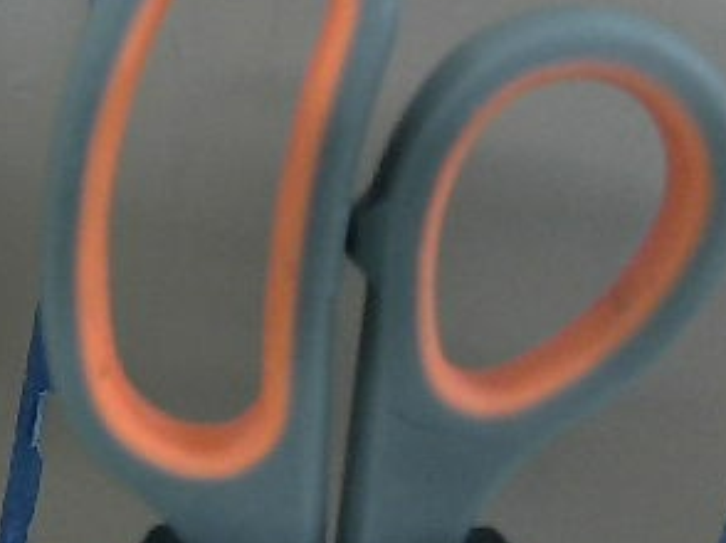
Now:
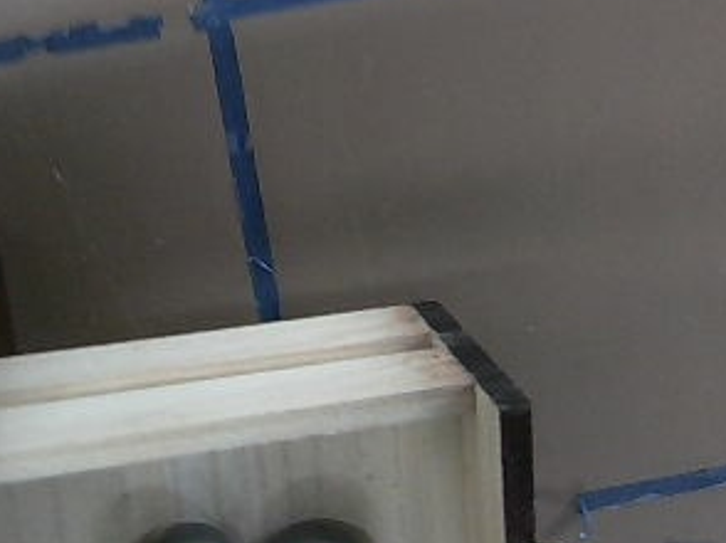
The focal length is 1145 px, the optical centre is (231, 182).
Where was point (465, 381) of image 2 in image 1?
out of view
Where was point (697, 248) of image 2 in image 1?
out of view
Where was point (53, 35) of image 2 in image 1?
out of view
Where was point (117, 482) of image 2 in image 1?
out of view
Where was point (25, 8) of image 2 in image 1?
out of view
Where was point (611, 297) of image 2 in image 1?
out of view
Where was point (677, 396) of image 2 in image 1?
out of view
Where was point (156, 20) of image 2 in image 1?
out of view
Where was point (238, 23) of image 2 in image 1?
out of view
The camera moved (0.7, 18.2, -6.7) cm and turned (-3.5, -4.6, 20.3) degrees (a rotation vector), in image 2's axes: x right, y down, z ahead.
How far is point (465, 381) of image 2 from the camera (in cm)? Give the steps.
Match in image 1: out of view, so can't triangulate
Estimated depth: about 32.2 cm
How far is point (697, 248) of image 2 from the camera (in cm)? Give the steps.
Match in image 1: out of view, so can't triangulate
Estimated depth: about 48.8 cm
